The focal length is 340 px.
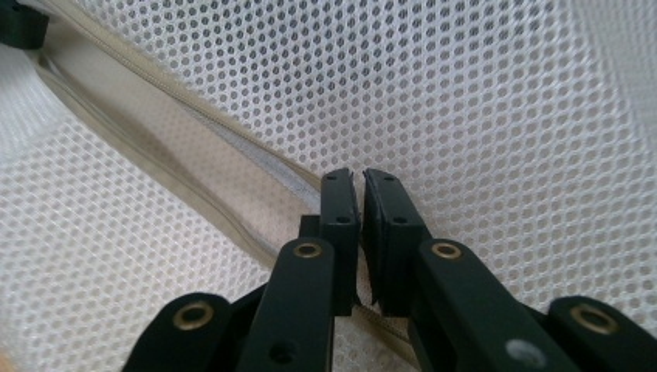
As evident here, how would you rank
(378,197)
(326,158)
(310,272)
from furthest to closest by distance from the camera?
(326,158) → (378,197) → (310,272)

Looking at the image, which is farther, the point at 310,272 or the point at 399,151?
the point at 399,151

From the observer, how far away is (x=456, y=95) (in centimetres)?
14.6

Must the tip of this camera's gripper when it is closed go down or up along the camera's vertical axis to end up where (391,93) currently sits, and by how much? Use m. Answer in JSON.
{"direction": "up", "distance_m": 0.047}

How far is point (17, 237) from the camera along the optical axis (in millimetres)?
153

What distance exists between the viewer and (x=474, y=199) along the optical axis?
0.479ft

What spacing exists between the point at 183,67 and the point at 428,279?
144 mm

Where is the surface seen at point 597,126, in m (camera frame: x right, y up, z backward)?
(0.112, 0.025, -0.139)

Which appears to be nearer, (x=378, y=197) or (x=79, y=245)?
(x=378, y=197)

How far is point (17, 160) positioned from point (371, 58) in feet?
0.556

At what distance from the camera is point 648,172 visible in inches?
5.23

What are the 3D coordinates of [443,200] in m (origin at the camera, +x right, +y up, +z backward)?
(0.049, -0.006, -0.141)

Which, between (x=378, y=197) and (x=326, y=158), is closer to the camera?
(x=378, y=197)

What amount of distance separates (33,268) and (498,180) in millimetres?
213

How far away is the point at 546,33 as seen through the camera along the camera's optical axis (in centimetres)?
14.0

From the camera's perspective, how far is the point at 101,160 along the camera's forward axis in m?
0.161

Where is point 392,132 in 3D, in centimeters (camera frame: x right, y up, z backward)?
(2.8, 2.3, -14.7)

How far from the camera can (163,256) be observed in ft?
0.489

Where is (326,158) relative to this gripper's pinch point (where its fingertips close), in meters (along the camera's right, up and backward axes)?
(-0.010, 0.017, -0.025)

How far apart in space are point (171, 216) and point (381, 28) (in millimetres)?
129

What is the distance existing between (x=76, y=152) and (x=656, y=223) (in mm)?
253

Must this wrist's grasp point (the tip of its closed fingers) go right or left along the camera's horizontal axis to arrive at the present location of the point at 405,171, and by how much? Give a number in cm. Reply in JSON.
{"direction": "right", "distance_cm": 2.4}

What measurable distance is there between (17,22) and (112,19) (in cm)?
4.6

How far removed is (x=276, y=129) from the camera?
14.9 centimetres

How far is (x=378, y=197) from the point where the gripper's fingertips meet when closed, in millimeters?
24

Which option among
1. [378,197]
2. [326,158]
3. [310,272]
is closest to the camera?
[310,272]

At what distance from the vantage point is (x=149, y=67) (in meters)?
0.156
